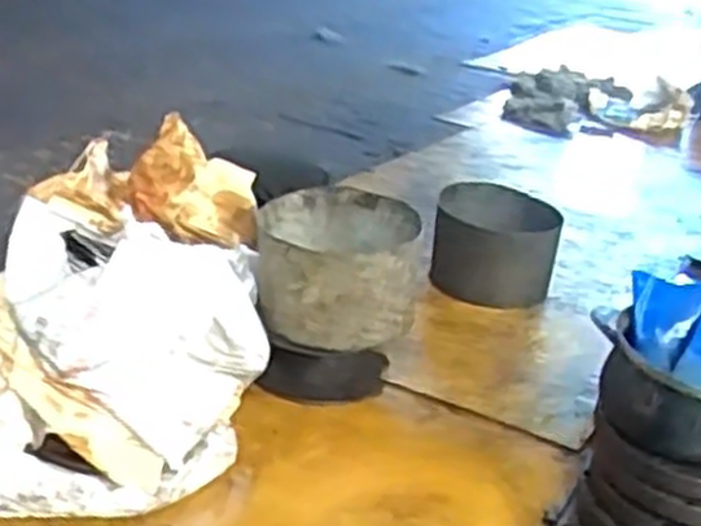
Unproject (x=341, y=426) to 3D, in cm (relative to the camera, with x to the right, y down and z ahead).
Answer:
(-1.5, 27.3, 158.8)

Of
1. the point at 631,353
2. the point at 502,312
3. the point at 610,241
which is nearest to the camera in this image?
the point at 631,353

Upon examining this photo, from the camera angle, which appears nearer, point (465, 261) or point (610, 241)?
point (465, 261)

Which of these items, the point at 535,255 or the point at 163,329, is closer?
the point at 163,329

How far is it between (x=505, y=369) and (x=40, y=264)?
3.016ft

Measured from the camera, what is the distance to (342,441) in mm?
1558

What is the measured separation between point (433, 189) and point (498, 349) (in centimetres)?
76.2

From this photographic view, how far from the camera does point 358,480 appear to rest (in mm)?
1501

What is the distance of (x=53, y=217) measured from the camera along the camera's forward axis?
5.000 feet

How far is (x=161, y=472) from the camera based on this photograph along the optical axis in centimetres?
140.4

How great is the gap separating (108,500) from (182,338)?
269 millimetres

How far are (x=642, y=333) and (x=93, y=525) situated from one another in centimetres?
80.6

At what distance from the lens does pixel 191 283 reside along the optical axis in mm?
1566

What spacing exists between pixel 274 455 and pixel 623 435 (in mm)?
560

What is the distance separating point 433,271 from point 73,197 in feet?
2.72

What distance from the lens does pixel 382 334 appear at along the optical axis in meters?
1.62

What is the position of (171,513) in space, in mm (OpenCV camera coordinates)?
(-258, 363, 1394)

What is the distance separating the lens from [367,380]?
1758 millimetres

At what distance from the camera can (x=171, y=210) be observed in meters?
1.70

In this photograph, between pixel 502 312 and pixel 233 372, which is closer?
pixel 233 372

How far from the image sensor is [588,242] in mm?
2465

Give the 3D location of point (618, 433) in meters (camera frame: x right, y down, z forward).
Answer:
(0.366, 0.233, 1.285)

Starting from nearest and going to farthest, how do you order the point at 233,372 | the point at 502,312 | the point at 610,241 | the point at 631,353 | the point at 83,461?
the point at 631,353 → the point at 83,461 → the point at 233,372 → the point at 502,312 → the point at 610,241
